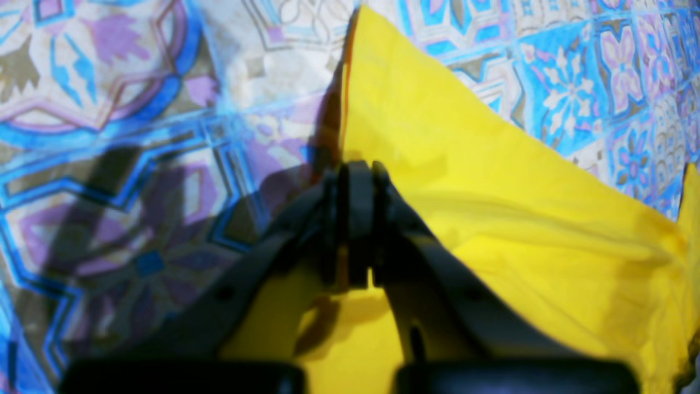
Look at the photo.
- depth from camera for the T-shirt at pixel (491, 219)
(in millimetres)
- 170 millimetres
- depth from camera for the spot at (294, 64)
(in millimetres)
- 128 millimetres
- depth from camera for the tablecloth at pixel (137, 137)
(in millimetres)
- 105 millimetres
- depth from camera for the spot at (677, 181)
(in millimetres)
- 297 millimetres
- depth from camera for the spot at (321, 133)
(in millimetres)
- 134 millimetres
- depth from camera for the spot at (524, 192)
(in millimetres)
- 187 millimetres
